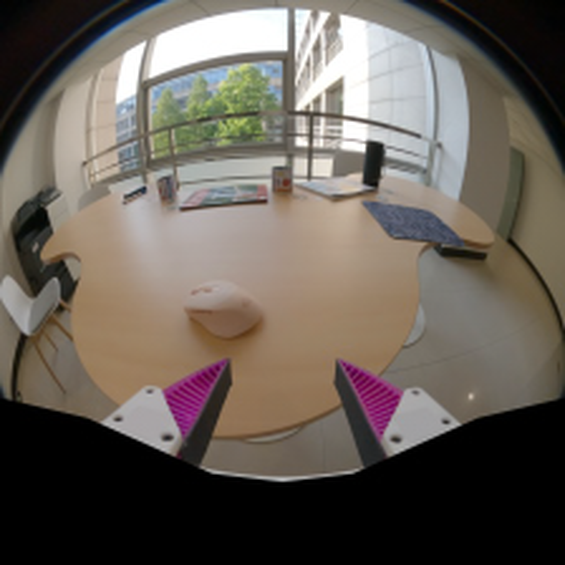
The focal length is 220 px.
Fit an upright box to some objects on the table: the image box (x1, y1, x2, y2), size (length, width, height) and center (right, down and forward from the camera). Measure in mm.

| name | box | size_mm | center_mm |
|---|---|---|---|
| pink computer mouse | [184, 280, 262, 338] | [87, 58, 41] | [-74, 36, 269] |

